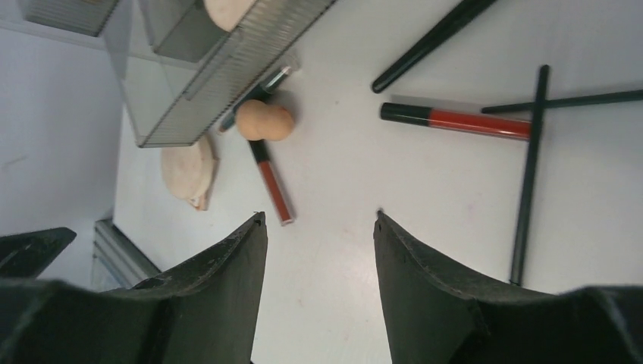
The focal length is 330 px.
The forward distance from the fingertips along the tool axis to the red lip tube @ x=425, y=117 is 9.1 centimetres.
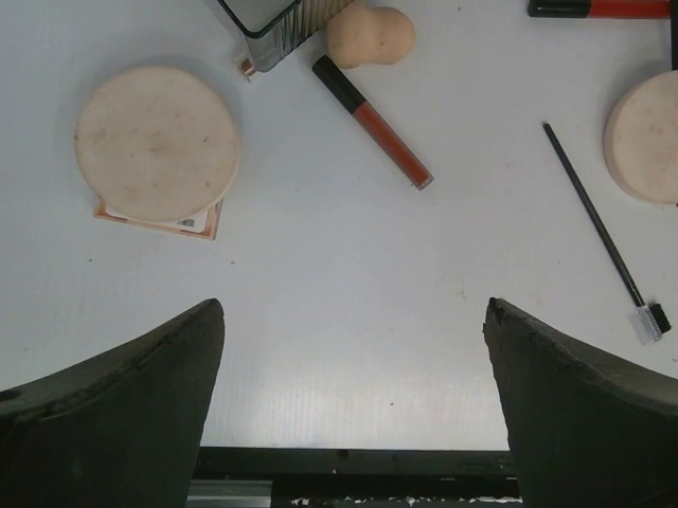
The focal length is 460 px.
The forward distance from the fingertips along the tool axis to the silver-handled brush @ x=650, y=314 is 9.2 centimetres.
